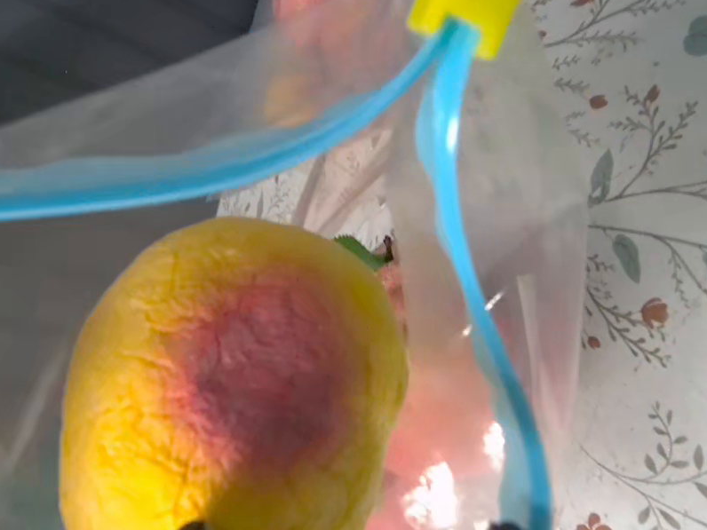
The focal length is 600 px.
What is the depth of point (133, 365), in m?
0.099
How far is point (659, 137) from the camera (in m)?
0.277
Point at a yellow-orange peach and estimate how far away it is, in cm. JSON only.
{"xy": [240, 403], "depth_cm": 9.8}
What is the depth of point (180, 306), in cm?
10.3
